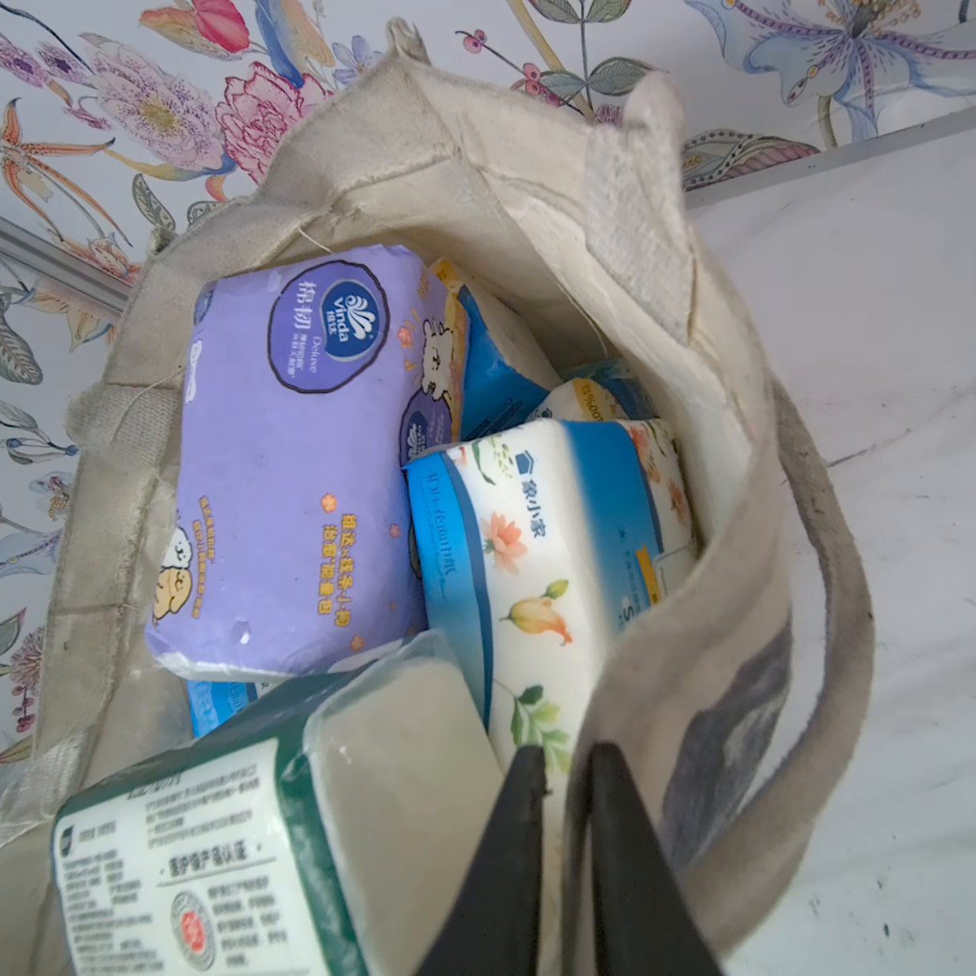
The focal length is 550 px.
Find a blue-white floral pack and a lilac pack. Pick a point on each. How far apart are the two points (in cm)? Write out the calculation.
Blue-white floral pack: at (544, 542), depth ≈ 15.0 cm
Lilac pack: at (291, 473), depth ≈ 17.8 cm
Gap in the image plane ≈ 8.5 cm
Depth gap = 17.8 - 15.0 = 2.8 cm
Total distance = √(gap in the image plane² + depth gap²) = √(8.5² + 2.8²) = 8.9 cm
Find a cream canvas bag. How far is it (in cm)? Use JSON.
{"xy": [646, 254], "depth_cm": 13.3}
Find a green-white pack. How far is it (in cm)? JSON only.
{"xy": [180, 861], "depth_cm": 13.3}
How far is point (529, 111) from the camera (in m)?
0.138
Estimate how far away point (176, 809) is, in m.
0.135
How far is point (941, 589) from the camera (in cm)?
29.9
